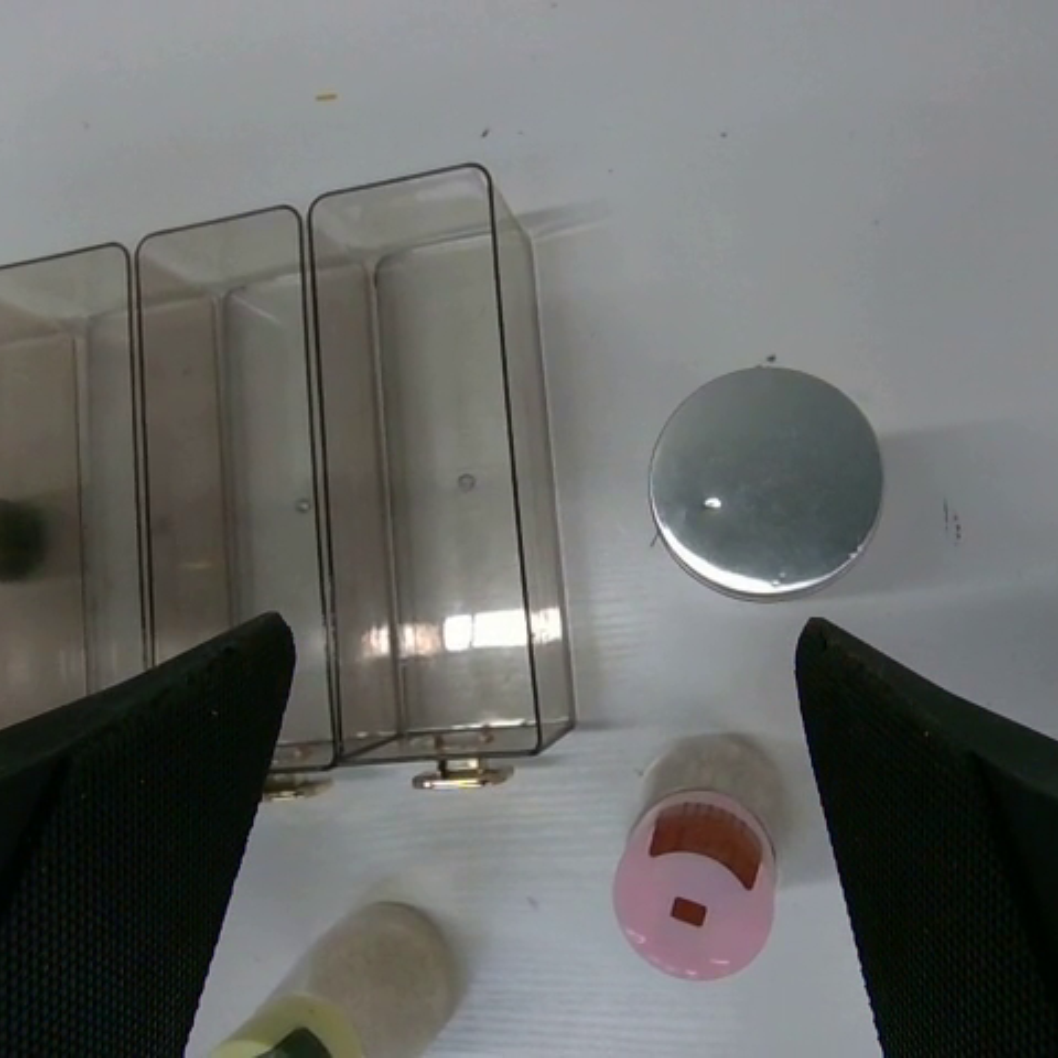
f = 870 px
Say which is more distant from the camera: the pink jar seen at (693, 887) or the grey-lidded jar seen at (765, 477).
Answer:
The pink jar
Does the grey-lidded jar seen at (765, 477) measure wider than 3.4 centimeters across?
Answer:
Yes
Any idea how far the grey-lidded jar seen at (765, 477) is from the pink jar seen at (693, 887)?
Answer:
Approx. 12.1 centimeters
